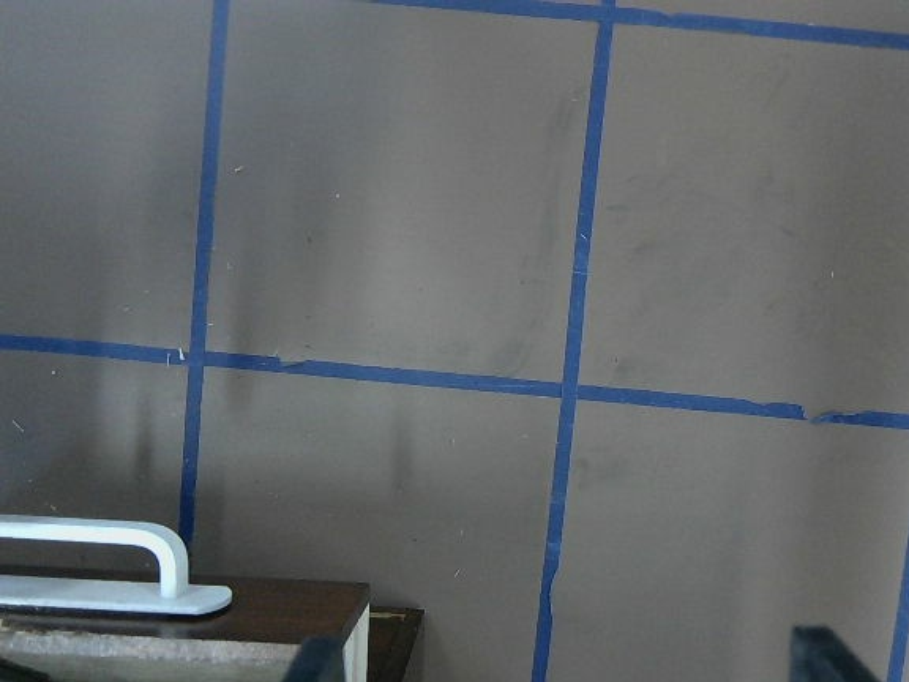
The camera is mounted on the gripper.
The gap from the gripper tips to the white bar handle is around 0.27 meters.
